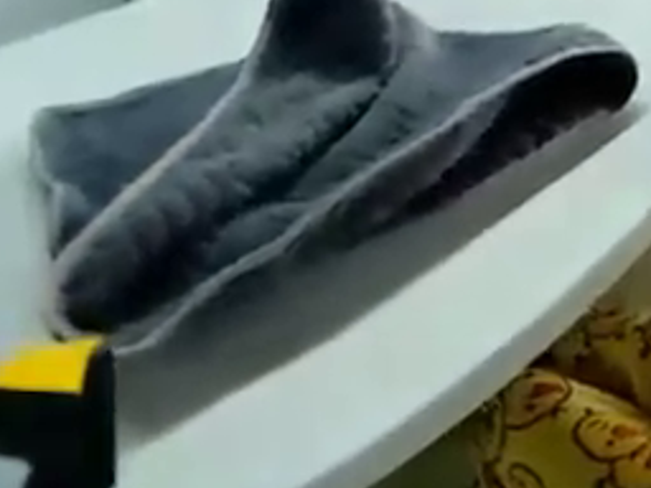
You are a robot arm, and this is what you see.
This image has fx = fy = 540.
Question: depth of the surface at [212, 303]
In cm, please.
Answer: Roughly 23.3 cm

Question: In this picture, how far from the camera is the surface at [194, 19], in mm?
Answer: Roughly 784 mm

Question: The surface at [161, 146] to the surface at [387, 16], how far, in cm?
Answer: Roughly 17.2 cm

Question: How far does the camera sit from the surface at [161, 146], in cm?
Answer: Roughly 32.4 cm

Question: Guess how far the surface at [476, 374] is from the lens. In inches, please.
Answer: Roughly 7.1 in

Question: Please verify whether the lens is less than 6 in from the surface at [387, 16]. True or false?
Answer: False

